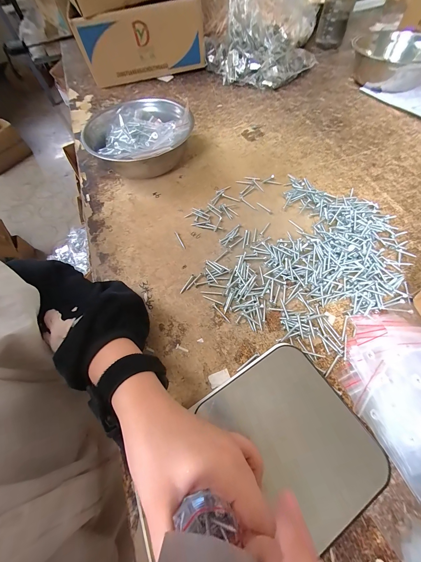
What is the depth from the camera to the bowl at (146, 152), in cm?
42.2
